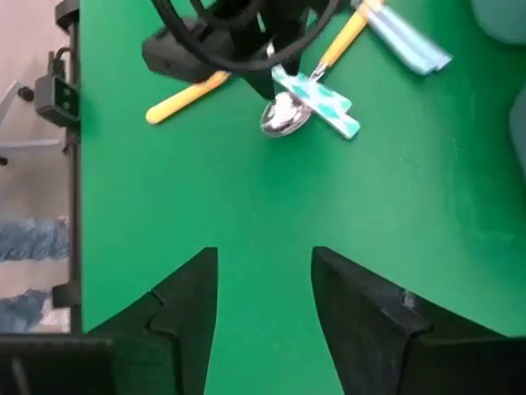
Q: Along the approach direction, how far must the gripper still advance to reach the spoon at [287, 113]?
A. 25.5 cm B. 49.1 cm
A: A
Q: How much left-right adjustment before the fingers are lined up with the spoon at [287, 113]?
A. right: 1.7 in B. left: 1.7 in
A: A
